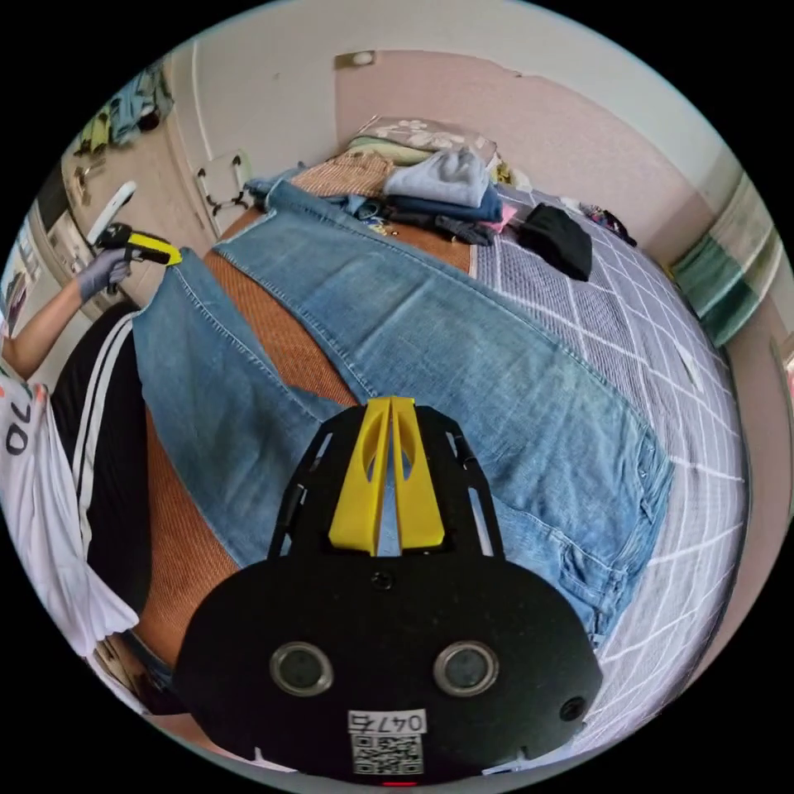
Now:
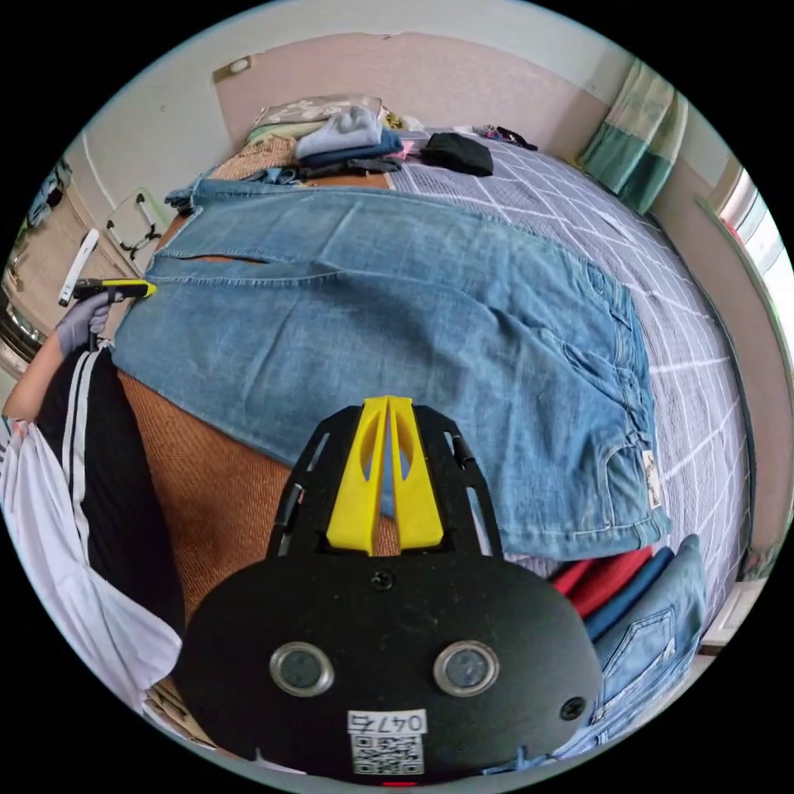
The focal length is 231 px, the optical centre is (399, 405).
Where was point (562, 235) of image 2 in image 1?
[634, 385]
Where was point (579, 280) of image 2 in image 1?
[627, 459]
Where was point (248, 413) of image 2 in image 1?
[239, 498]
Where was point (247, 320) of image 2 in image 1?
[265, 396]
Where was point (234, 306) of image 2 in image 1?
[258, 369]
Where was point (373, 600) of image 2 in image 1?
on the gripper
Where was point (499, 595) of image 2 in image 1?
on the gripper
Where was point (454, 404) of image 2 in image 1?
hidden
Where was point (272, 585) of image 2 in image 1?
on the gripper
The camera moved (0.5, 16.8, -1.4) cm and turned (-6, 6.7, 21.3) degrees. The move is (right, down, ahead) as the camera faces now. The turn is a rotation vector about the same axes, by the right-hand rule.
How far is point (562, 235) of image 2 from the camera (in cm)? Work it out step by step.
Same point in image 1: (634, 385)
Lens distortion: too large to triangulate
Depth ~ 39.9 cm
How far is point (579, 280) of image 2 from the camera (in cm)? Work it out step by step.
Same point in image 1: (627, 459)
Lens distortion: too large to triangulate
Depth ~ 34.1 cm
